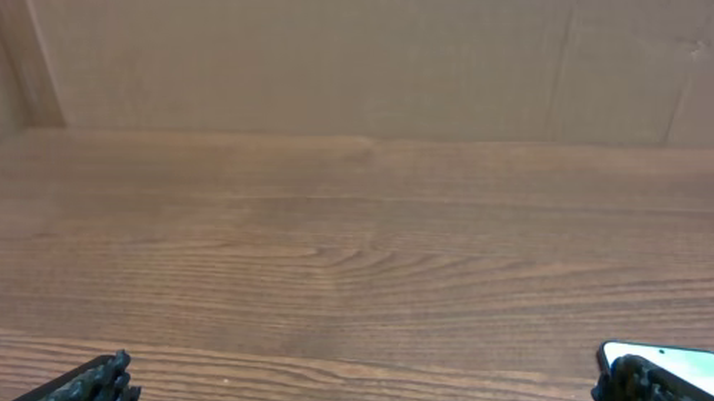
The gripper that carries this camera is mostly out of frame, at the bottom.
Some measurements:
> What's the depth to the phone at (701, 367)?
285 mm
> Say whether the arm needs to shift left or right to align with the phone at (701, 367).
right
